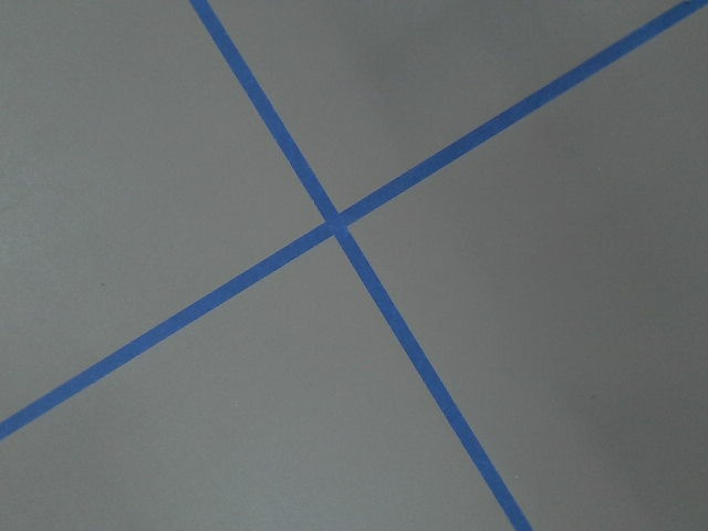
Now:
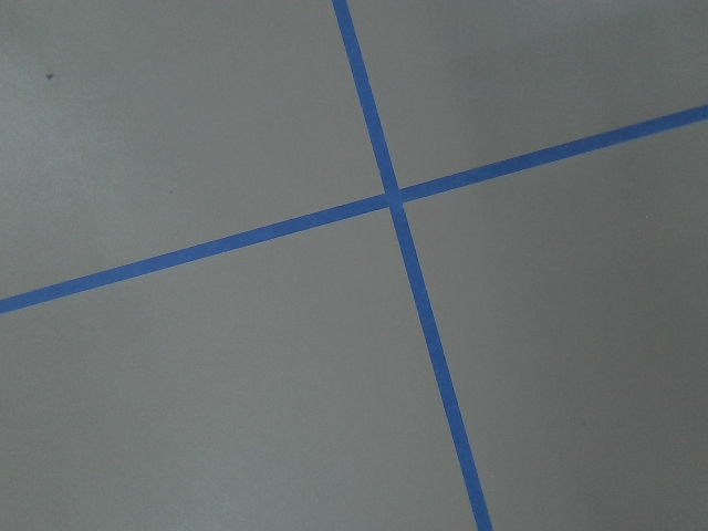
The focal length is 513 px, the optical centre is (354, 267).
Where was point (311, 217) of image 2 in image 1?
[257, 268]
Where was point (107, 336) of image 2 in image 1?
[85, 451]
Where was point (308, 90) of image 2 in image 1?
[214, 137]
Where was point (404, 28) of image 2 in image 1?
[295, 43]
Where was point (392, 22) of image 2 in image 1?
[280, 41]
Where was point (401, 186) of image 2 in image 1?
[340, 210]
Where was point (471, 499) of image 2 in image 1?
[503, 505]
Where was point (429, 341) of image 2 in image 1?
[415, 359]
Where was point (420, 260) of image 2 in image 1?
[382, 280]
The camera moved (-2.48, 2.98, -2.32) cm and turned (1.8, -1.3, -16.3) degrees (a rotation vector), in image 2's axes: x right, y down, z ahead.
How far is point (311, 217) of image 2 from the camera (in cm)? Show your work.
Match in image 1: (257, 268)
Lens distortion: small
Without the rotation = (257, 268) rotated by (-1.8, 1.3, 16.3) degrees = (270, 258)
Parallax in x = 270 - 311 = -41 px
Pixels from centre = 270 - 354 = -84 px
Depth = (focal length * move right - pixels from centre * move ahead) / parallax = (513 * (-2.48) - (-84) * (-2.32)) / (-41) = (-1272.24 - 194.88) / (-41) = -1467.12 / (-41) = 35.8 cm
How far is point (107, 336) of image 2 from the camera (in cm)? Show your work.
Match in image 1: (85, 451)
Lens distortion: small
Without the rotation = (85, 451) rotated by (-1.8, 1.3, 16.3) degrees = (54, 385)
Parallax in x = 54 - 107 = -53 px
Pixels from centre = 54 - 354 = -300 px
Depth = (focal length * move right - pixels from centre * move ahead) / parallax = (513 * (-2.48) - (-300) * (-2.32)) / (-53) = (-1272.24 - 696) / (-53) = -1968.24 / (-53) = 37.1 cm
